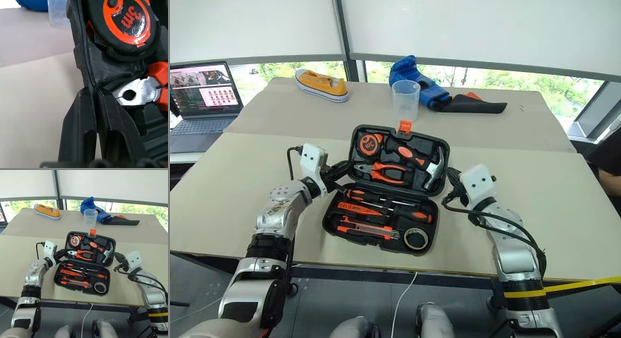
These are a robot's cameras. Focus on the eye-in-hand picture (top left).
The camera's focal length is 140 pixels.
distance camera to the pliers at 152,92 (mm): 117
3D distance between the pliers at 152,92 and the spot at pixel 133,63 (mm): 29
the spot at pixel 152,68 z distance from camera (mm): 126
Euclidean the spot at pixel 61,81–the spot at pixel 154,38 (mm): 139
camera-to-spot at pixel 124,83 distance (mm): 113
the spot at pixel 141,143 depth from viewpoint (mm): 60
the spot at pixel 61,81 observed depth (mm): 215
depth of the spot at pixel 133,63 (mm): 120
